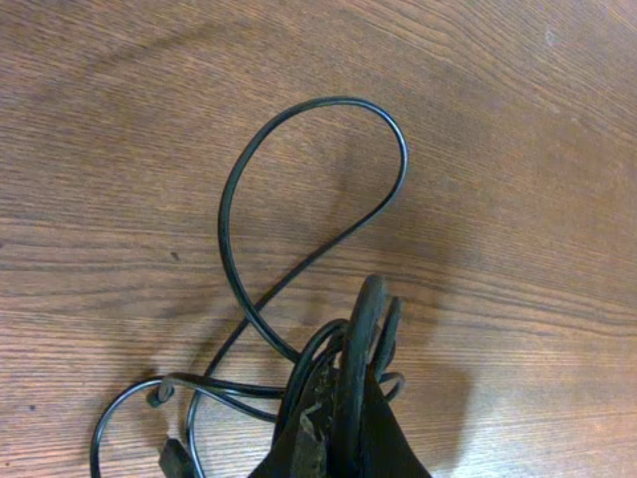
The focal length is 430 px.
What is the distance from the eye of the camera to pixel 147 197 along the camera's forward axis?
195 mm

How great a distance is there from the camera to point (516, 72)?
0.297m

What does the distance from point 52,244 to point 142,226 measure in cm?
3.4

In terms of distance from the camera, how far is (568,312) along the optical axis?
0.334 meters

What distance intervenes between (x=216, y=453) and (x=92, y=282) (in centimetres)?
10.0

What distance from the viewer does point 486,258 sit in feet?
0.949

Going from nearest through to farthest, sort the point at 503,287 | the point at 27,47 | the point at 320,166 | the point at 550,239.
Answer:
the point at 27,47 < the point at 320,166 < the point at 503,287 < the point at 550,239

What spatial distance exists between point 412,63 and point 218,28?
115 mm

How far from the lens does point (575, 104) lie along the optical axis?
12.93 inches

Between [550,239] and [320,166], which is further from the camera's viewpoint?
[550,239]

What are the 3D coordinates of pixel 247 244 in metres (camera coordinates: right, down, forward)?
(-0.034, 0.003, 0.215)

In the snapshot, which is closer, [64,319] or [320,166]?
[64,319]

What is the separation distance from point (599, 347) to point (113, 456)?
1.218ft

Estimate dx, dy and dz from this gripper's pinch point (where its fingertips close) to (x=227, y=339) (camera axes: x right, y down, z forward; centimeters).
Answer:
(-5.0, 1.5, 11.7)

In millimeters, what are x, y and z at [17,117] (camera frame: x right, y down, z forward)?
(-115, -47, 174)

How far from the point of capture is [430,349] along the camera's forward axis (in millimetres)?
269

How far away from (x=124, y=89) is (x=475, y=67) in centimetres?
21.4

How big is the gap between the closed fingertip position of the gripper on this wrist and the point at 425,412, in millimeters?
200

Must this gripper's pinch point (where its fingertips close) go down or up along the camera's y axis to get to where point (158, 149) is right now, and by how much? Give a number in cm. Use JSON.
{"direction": "up", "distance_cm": 7.3}

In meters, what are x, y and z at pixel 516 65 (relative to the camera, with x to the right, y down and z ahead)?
(0.143, -0.124, 0.297)

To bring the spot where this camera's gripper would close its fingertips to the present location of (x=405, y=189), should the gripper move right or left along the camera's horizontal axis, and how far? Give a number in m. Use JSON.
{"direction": "right", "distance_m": 0.046}

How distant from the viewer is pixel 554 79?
1.035 feet

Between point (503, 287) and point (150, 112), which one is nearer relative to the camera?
point (150, 112)

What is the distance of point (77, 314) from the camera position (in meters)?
0.185

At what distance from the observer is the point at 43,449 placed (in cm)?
18.1

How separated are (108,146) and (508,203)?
0.250 meters

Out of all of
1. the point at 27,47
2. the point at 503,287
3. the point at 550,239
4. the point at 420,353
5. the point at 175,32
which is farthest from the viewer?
the point at 550,239
